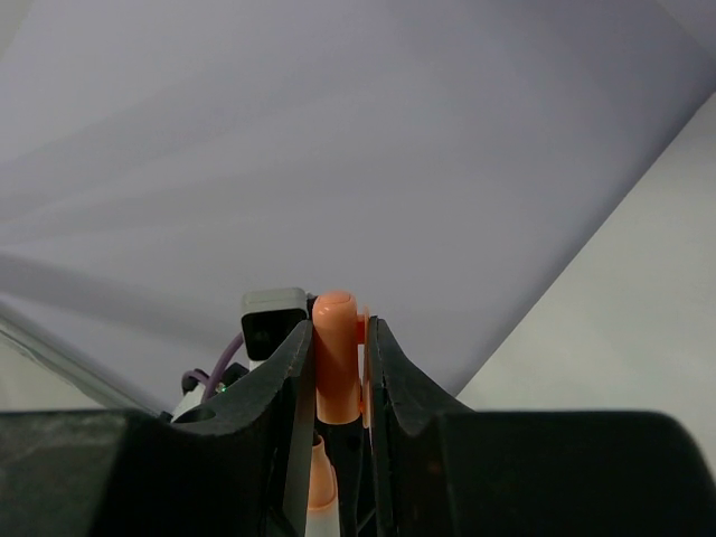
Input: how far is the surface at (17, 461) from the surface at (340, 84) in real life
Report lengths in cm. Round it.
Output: roughly 71 cm
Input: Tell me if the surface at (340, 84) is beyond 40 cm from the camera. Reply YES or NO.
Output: YES
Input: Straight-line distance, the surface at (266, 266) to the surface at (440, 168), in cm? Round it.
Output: roughly 32 cm
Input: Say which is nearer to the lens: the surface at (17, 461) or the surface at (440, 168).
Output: the surface at (17, 461)
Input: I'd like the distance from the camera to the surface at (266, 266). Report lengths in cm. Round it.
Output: roughly 73 cm
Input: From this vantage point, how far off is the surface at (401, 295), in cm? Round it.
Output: roughly 75 cm
